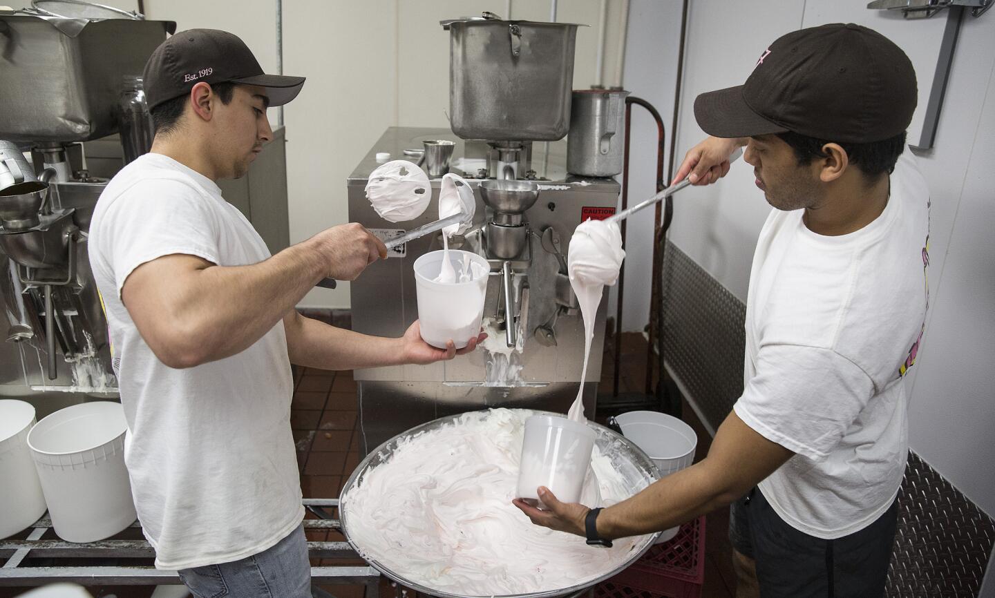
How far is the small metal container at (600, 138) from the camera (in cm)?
205.5
